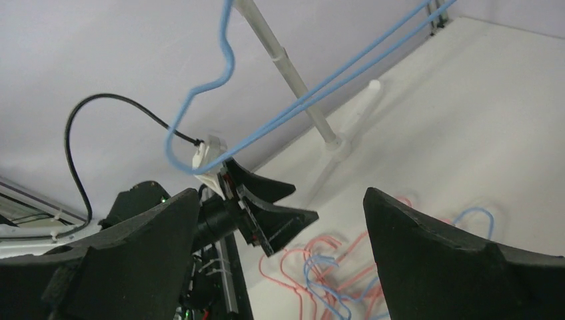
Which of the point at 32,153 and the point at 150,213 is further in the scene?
the point at 32,153

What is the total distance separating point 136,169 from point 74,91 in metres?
0.219

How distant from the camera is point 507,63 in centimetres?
51.0

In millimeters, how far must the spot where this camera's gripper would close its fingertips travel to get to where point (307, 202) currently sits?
428

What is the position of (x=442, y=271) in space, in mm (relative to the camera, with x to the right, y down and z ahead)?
(42, 30, 77)

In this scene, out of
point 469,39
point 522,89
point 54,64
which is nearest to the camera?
point 522,89

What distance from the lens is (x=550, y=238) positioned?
1.111 feet

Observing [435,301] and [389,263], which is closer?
[435,301]

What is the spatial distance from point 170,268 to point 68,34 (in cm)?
60.0

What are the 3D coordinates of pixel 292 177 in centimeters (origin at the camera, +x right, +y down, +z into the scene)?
(1.6, 3.7, 64.2)

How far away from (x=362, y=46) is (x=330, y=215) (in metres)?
0.431

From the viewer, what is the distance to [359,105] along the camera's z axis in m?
0.637

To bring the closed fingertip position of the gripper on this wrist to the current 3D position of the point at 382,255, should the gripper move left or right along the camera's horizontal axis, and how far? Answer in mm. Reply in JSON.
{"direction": "right", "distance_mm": 43}

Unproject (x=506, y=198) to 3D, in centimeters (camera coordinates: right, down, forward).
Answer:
(30.2, 5.2, 38.8)

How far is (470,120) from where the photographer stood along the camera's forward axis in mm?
485

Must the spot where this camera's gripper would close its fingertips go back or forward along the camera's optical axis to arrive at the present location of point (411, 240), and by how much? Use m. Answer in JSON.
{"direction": "back", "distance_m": 0.055}

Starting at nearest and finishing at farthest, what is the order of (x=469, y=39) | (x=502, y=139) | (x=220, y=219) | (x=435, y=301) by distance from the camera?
(x=435, y=301) < (x=220, y=219) < (x=502, y=139) < (x=469, y=39)

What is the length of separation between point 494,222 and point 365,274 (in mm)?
189

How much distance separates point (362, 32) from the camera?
2.238ft

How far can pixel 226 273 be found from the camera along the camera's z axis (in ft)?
1.915

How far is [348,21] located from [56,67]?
608mm

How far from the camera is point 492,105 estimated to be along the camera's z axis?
18.91 inches

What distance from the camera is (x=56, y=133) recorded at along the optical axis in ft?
1.991

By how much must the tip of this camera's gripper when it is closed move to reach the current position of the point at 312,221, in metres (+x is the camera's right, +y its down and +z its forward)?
(0.039, 0.065, 0.238)

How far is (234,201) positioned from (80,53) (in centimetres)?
45.1

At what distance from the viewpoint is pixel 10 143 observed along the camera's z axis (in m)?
0.592

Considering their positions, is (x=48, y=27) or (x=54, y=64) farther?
(x=54, y=64)
